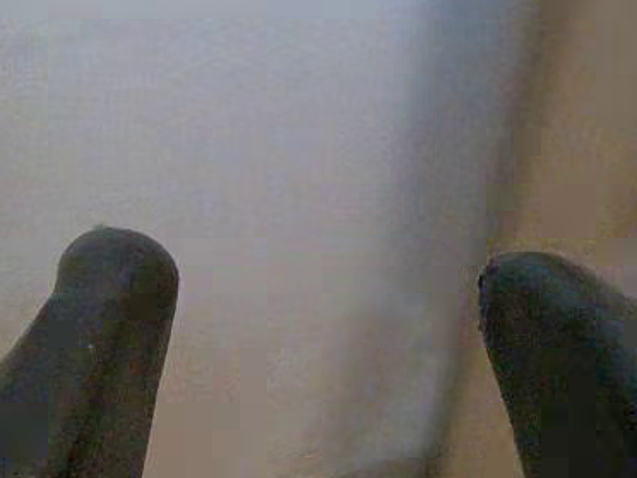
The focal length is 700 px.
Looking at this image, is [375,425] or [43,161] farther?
[375,425]

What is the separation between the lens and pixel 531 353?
9.2 cm

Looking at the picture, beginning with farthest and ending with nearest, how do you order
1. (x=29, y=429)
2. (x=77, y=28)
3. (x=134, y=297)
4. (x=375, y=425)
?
(x=375, y=425) > (x=77, y=28) > (x=134, y=297) > (x=29, y=429)

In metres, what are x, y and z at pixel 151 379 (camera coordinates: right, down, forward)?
(-0.022, 0.019, 0.093)

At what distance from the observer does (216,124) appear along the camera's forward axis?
51.1 centimetres

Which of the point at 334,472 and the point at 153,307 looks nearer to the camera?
the point at 153,307

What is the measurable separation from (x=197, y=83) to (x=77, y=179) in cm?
11.0

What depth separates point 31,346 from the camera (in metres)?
0.069

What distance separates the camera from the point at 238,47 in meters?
0.480

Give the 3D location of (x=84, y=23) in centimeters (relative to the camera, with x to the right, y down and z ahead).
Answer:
(-14.7, -13.5, 42.5)

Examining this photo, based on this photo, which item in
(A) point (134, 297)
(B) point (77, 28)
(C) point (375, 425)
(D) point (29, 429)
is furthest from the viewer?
(C) point (375, 425)

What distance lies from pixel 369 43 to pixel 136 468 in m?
0.473

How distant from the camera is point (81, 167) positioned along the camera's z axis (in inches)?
19.08

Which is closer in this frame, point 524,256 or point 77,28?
point 524,256

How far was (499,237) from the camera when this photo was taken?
68.3 cm

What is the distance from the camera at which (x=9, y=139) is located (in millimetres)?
450

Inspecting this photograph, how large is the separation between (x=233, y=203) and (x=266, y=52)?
129 mm

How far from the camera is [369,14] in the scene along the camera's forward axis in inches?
19.93

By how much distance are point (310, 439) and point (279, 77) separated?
46.2 centimetres

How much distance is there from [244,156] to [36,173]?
0.154m

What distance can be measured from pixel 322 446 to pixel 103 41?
0.555m

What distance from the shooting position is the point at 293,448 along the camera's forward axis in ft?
2.655

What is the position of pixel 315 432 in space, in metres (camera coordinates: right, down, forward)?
(-0.004, 0.221, 0.810)
